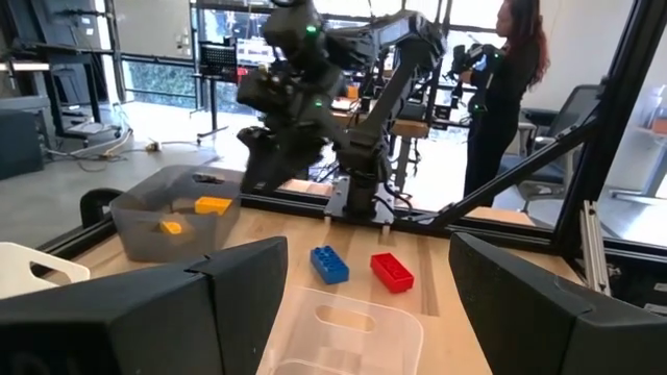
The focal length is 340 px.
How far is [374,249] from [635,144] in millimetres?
3981

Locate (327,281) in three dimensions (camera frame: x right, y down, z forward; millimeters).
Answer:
(-12, 124, 459)

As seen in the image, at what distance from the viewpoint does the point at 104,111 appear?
4.204m

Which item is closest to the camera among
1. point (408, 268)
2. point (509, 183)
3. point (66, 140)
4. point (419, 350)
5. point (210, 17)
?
point (419, 350)

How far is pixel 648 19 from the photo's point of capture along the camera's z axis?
0.458 metres

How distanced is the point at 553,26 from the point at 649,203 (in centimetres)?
207.4

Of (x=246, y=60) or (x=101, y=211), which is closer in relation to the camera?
(x=101, y=211)

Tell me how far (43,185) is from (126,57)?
8.533 feet

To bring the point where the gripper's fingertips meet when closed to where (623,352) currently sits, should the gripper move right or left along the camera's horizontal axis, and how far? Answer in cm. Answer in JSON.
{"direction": "right", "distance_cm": 3.1}

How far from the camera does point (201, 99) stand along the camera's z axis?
14.621 feet

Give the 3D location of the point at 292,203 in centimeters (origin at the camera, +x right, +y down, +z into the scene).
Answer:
(-8.7, 2.6, 66.1)

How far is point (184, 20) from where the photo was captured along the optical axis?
13.927 ft

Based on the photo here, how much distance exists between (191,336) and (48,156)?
13.451 feet

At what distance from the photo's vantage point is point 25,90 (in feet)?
10.616

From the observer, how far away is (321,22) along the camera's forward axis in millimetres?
415

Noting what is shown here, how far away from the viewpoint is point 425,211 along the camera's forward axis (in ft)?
2.172

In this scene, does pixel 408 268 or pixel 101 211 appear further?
pixel 101 211

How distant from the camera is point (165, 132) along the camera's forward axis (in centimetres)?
397.7

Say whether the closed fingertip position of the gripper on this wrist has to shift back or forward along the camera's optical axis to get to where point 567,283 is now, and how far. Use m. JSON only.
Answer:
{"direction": "back", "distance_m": 0.040}

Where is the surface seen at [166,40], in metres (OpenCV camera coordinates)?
(-2.227, -1.962, 4.361)

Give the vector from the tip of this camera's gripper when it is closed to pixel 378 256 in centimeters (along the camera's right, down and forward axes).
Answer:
(5.2, 8.0, 39.2)

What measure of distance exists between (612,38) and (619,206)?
1659mm

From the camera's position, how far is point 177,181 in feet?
2.042

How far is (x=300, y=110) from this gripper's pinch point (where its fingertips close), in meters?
0.330

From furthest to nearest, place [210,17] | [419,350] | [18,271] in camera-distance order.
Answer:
1. [210,17]
2. [18,271]
3. [419,350]

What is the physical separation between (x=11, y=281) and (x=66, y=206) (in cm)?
254.4
